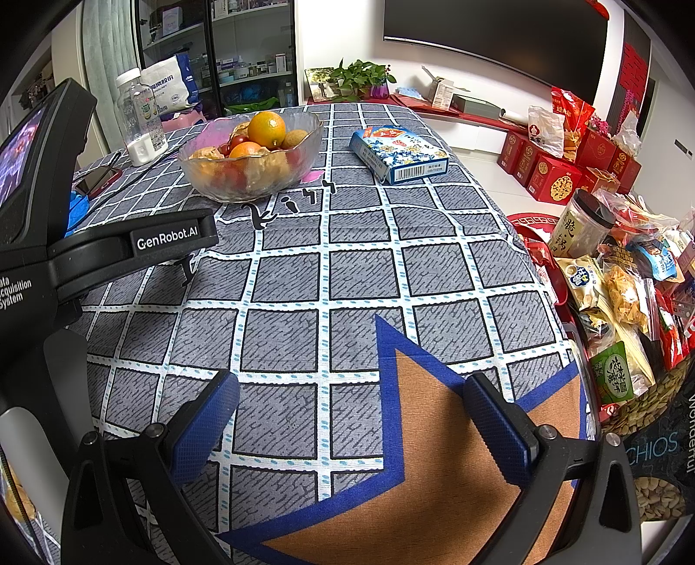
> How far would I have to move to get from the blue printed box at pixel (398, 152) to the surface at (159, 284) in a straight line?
20.8 cm
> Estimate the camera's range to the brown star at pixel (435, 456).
8.6 cm
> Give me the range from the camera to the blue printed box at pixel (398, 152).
20.2 cm
